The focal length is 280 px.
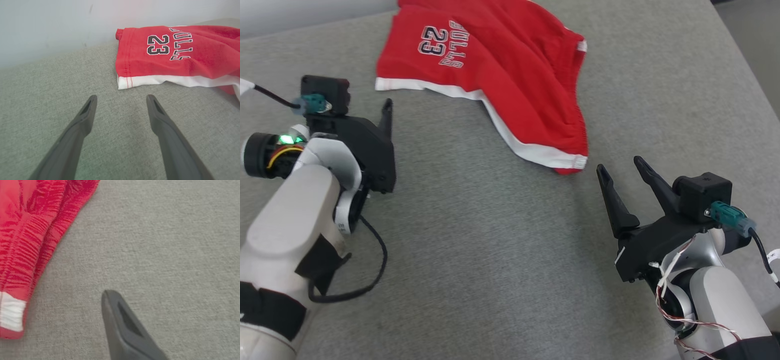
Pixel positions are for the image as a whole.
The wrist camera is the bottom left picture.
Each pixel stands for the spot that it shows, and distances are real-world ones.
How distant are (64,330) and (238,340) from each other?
10.6cm

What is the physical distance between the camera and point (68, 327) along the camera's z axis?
0.561ft

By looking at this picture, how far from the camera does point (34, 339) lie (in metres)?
0.16

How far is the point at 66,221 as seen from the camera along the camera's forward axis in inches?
8.98

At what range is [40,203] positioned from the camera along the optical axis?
0.726 ft

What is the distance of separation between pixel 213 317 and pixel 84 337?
0.276 feet

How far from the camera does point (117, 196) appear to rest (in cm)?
27.4

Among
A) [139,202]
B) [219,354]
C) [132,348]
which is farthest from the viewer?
[139,202]

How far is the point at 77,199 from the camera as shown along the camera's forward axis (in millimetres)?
248

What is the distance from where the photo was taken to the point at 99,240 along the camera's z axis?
0.745 ft

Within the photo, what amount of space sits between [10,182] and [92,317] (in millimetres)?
105

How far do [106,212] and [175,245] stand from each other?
66 millimetres

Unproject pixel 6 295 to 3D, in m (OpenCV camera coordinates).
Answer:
(-0.058, 0.013, 0.137)

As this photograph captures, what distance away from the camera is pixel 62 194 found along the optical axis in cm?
23.6

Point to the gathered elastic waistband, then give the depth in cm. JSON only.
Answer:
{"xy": [26, 236], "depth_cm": 15.4}

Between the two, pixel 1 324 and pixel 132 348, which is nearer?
pixel 132 348

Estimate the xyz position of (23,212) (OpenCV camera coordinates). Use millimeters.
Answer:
(-59, -36, 168)

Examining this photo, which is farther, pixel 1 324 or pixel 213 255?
pixel 213 255
